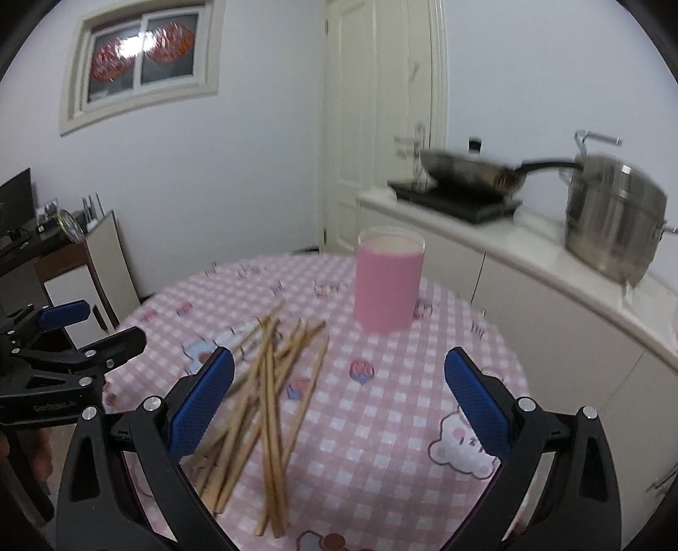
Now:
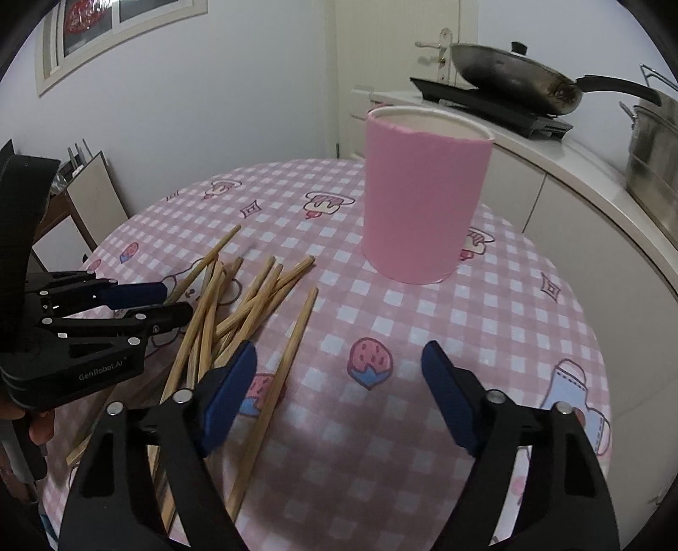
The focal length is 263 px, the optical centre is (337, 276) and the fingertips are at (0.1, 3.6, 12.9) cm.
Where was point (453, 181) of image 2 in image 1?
[402, 275]
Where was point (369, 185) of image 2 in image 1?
[357, 281]
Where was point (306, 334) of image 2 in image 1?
[325, 358]
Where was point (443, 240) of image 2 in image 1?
[400, 309]
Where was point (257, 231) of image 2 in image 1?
[286, 303]
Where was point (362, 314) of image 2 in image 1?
[356, 348]
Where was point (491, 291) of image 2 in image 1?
[433, 334]
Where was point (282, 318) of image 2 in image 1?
[311, 351]
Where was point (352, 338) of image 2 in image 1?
[351, 359]
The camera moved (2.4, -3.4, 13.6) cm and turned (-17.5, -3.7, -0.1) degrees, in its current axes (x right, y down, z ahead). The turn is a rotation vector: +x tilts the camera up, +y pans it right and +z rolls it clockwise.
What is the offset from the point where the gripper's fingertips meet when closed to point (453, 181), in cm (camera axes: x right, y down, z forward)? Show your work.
In image 1: (402, 275)
Lens distortion: too large to triangulate
Depth by eye ≈ 12.3 cm
Right of the camera ≈ 6.1 cm
Down from the camera ≈ -5.0 cm
From the fingertips = (right, down, depth) − fingertips = (6.1, -5.0, 12.3) − (0.1, 3.6, 12.9) = (6.0, -8.6, -0.6) cm
Would closing now pinch that exact spot? no
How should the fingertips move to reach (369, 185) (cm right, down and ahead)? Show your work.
In image 1: (357, 281)
Lens distortion: too large to triangulate
Depth by eye ≈ 16.1 cm
Right of the camera ≈ 2.0 cm
Down from the camera ≈ -5.8 cm
From the fingertips = (right, down, depth) − fingertips = (2.0, -5.8, 16.1) − (0.1, 3.6, 12.9) = (1.9, -9.4, 3.2) cm
Would closing now pinch that exact spot? no
